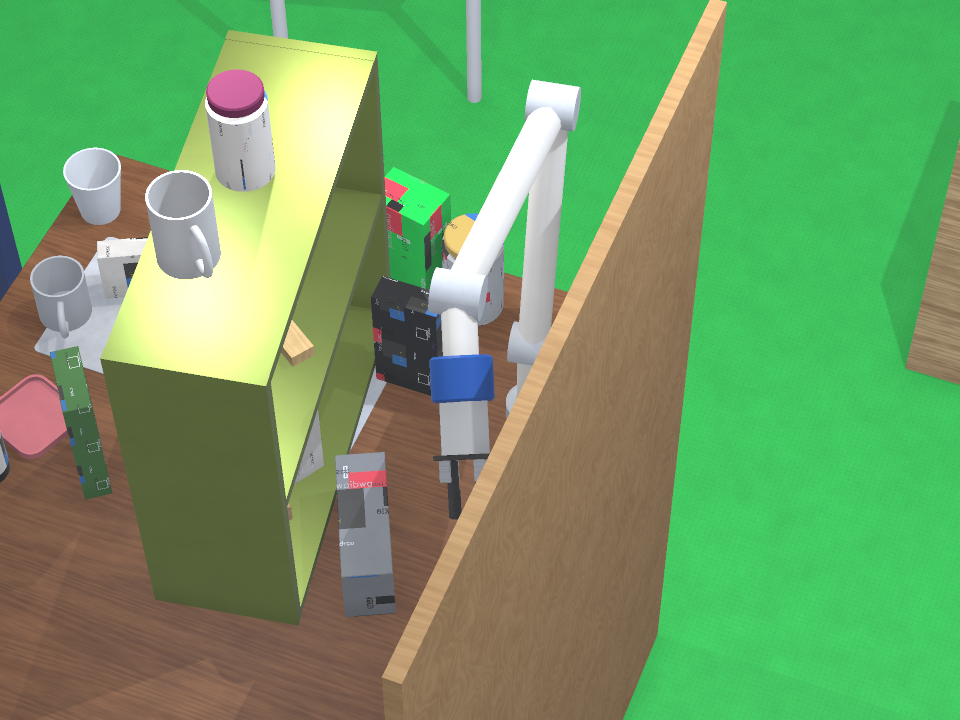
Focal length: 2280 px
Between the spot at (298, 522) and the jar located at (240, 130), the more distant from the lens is the spot at (298, 522).
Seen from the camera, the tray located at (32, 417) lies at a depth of 3.01 m.
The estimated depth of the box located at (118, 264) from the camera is 3.07 m.
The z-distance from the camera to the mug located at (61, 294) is 3.13 m.
